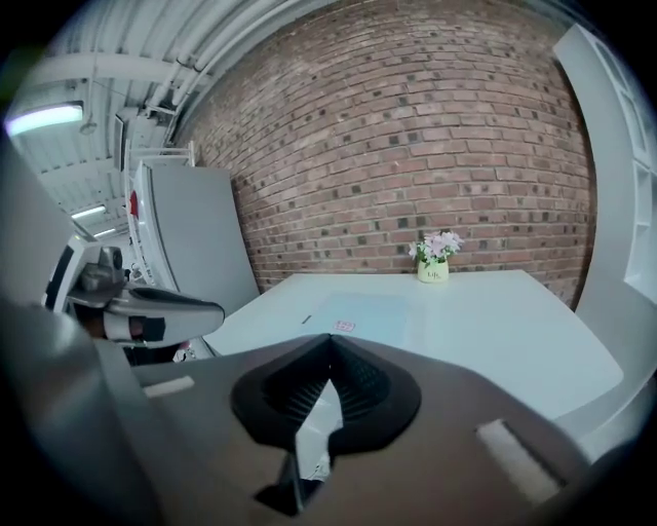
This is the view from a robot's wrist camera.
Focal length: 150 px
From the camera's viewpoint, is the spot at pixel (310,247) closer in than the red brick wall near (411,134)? no
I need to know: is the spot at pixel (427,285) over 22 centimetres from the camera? yes
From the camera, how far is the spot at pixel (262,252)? 99.9 centimetres
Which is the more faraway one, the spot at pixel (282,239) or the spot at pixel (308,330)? the spot at pixel (282,239)
